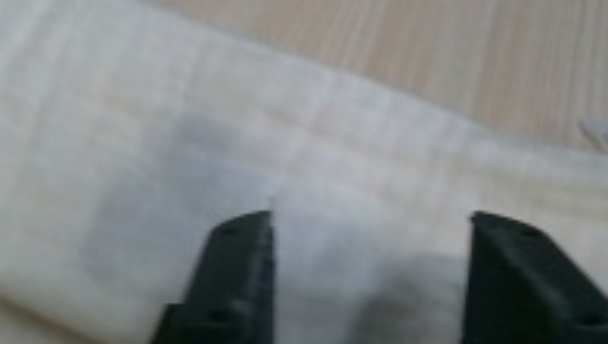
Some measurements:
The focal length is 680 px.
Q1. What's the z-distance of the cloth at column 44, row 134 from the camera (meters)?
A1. Its depth is about 0.145 meters.

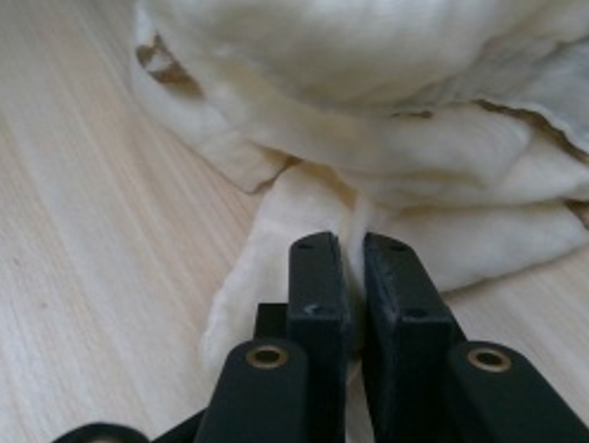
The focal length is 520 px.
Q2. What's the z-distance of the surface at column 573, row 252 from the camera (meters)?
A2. Its depth is about 0.116 meters.

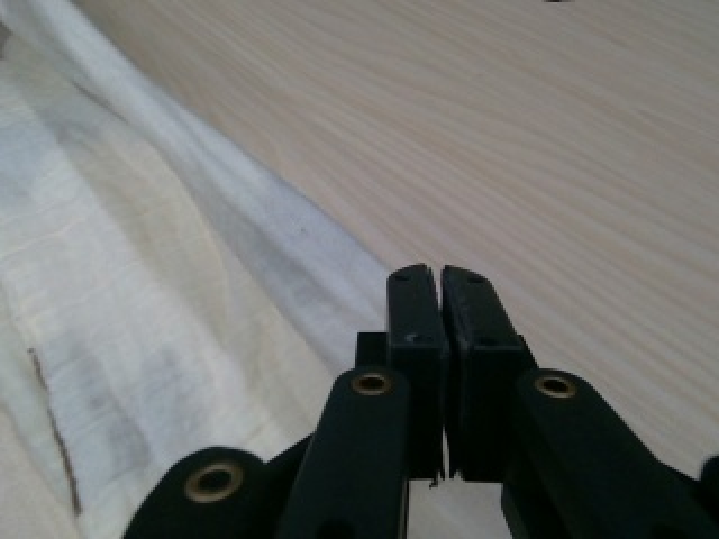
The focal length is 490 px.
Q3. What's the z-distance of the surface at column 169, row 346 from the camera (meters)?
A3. Its depth is about 0.175 meters.

